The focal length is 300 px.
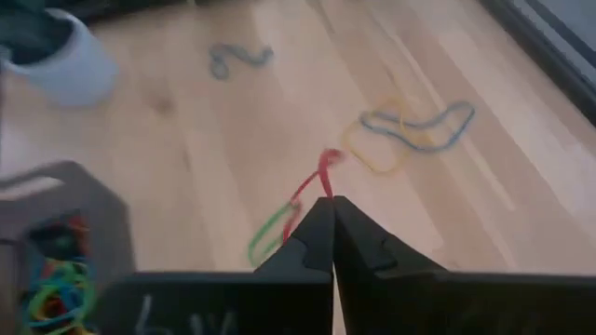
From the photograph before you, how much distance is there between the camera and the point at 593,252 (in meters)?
0.306

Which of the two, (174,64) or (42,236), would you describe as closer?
(42,236)

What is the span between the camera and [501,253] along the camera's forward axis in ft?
1.014

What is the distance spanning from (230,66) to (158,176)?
18.0 cm

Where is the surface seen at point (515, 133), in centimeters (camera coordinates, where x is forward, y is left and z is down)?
(36.5, -26.6, -4.0)

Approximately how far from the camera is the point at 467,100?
38.7cm

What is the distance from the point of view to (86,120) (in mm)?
395

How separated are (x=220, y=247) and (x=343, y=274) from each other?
26.3 cm

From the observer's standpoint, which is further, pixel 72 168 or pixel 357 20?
pixel 357 20

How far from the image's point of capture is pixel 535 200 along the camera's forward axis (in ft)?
1.084

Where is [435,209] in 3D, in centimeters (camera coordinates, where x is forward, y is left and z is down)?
(33.1, -15.2, 4.7)

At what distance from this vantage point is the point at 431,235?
31.9 cm

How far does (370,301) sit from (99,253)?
0.879ft

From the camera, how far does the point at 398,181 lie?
345 millimetres

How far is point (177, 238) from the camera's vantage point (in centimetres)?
32.8

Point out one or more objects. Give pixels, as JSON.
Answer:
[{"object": "thin red rubber band", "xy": [312, 182]}]

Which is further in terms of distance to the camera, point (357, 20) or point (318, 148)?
point (357, 20)

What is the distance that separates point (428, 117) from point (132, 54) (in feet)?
1.385
